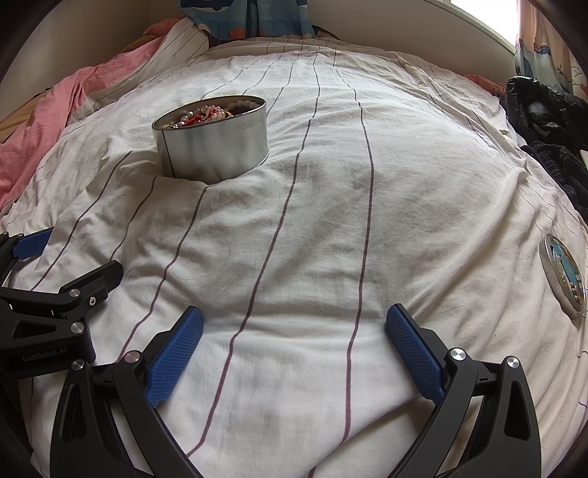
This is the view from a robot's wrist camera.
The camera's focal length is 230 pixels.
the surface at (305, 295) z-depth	11.1 cm
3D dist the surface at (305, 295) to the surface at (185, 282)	6.6 cm
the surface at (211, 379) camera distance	8.2 cm
